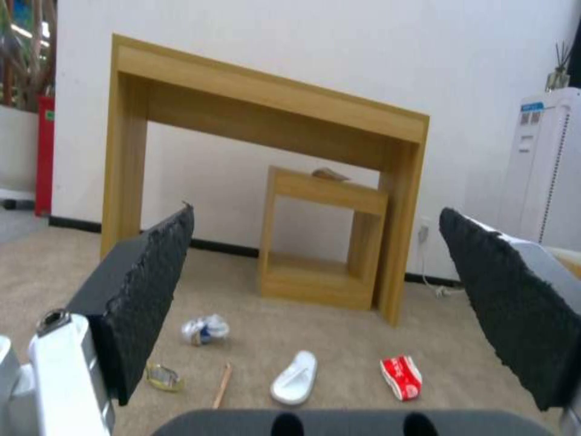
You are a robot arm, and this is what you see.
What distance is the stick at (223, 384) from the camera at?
~0.85 metres

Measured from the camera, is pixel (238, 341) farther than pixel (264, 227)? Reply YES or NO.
NO

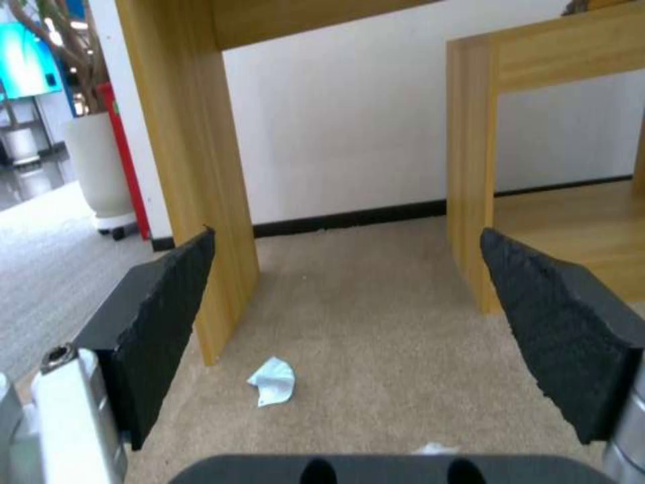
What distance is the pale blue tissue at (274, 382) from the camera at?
~0.71 metres

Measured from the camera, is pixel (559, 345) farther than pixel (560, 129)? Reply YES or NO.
NO

